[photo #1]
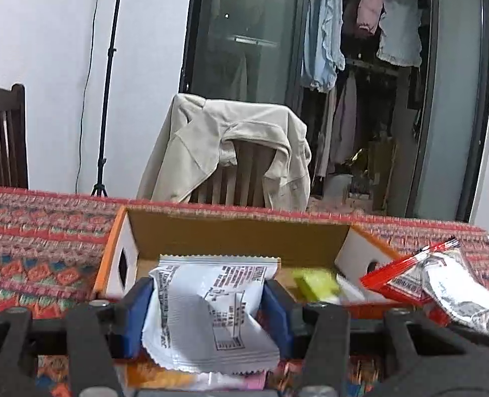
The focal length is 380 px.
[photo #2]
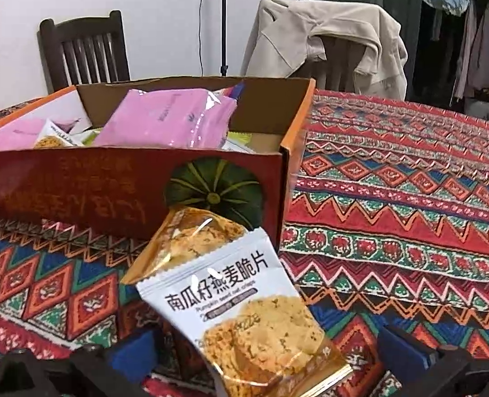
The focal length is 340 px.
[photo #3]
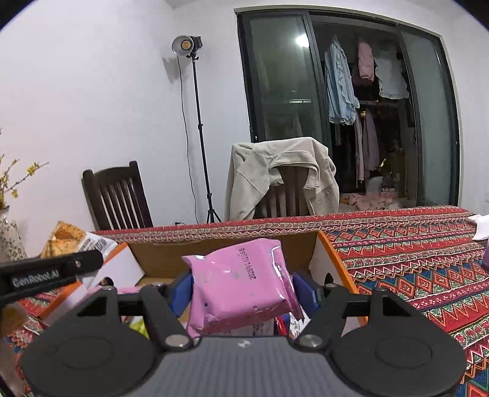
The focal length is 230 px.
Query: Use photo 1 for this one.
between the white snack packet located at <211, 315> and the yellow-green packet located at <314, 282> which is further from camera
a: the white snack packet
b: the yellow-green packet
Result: b
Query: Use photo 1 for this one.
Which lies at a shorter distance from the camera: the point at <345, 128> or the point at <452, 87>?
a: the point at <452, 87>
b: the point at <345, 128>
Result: a
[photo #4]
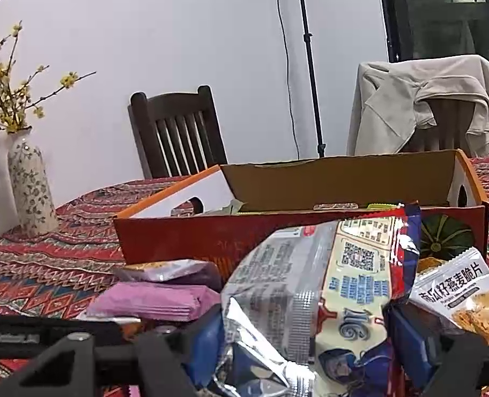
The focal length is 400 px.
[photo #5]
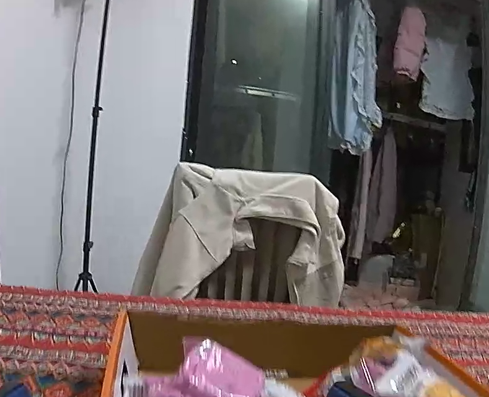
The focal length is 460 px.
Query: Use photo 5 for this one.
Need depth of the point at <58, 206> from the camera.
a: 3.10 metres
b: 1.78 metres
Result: b
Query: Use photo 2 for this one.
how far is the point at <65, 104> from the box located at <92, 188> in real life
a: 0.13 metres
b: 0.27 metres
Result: b
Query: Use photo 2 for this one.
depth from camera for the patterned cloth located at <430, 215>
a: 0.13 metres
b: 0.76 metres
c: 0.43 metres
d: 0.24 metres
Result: d
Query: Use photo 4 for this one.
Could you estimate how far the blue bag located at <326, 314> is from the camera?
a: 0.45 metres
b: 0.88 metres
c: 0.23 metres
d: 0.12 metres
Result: d
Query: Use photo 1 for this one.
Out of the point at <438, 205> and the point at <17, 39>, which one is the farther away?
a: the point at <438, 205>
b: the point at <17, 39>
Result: a
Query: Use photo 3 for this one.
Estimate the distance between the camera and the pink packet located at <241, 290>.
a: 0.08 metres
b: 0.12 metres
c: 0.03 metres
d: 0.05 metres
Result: b
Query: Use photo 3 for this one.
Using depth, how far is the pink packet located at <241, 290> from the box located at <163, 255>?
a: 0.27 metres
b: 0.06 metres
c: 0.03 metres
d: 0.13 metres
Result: a
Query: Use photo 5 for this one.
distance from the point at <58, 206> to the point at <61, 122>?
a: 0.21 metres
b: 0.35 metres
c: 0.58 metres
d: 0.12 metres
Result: b
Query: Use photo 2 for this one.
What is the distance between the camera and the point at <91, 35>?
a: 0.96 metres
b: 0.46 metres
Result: a
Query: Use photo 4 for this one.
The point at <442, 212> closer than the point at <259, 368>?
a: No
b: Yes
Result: a
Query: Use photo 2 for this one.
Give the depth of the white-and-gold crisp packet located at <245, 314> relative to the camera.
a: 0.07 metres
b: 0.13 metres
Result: b
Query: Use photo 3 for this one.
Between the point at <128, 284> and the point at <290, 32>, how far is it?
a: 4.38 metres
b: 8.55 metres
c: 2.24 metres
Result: c
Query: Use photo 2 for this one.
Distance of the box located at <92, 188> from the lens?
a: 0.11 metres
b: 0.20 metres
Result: b
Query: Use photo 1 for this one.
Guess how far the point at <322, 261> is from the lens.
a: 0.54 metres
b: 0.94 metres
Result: a
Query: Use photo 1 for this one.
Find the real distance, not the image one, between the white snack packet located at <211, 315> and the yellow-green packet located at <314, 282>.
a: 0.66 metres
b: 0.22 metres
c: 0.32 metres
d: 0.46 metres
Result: c
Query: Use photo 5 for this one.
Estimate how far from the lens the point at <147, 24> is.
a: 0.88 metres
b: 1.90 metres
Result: b
